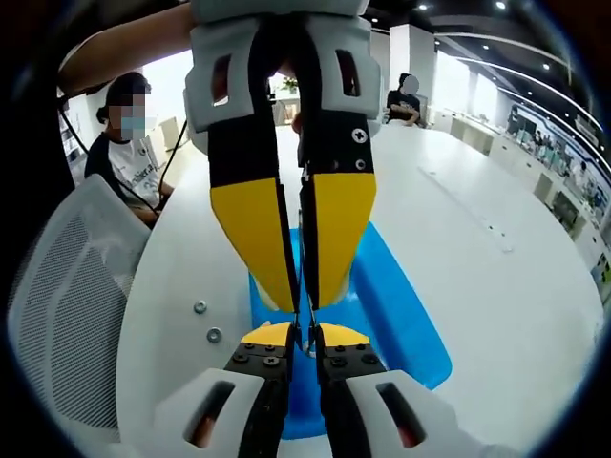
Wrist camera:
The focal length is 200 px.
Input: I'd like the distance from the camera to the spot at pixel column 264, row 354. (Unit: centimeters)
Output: about 7.2 cm
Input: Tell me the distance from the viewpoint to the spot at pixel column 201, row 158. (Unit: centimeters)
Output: about 51.1 cm
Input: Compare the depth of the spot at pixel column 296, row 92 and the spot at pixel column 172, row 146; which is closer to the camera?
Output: the spot at pixel column 296, row 92
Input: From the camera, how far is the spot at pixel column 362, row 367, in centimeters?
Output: about 6.3 cm
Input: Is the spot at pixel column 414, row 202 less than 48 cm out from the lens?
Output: yep
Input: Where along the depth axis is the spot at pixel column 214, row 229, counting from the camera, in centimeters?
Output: about 27.3 cm
